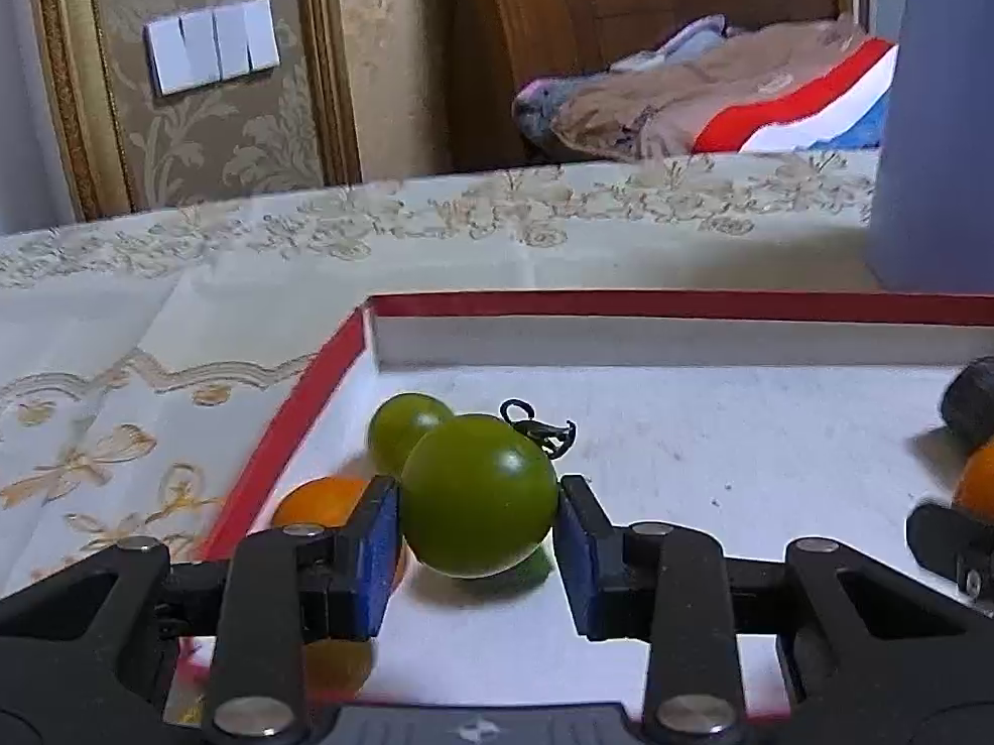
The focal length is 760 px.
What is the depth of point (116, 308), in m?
0.419
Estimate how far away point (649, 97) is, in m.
1.065
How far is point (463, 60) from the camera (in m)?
1.163
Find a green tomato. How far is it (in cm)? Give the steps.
Location: (475, 486)
Edges: (478, 414), (478, 577)
Span in the image = 577 − 414 = 163 px
True span ≈ 3.3 cm
Depth = focal length × true span ÷ span in the image = 760 × 3.3 ÷ 163 = 15.4 cm
